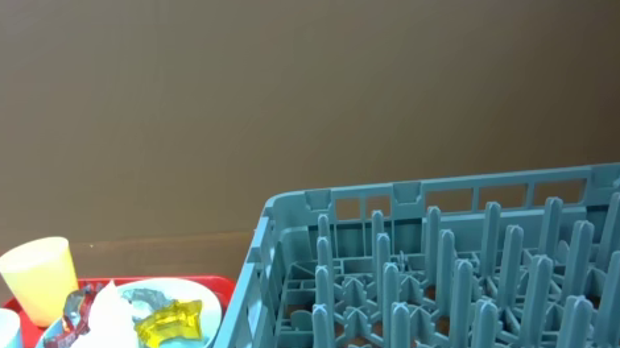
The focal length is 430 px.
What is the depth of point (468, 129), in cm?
55.0
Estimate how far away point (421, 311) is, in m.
0.362
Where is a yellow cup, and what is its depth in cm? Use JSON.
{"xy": [36, 268], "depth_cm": 44.1}
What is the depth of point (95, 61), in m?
0.590
